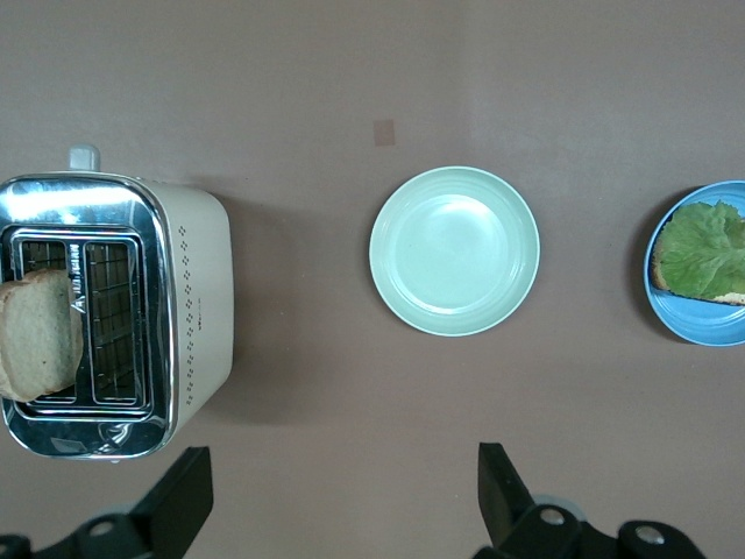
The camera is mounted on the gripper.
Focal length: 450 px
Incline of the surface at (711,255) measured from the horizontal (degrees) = 11
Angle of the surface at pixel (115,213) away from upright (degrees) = 87
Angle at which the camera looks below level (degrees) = 83
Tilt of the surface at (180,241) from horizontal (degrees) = 87
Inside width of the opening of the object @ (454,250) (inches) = 7
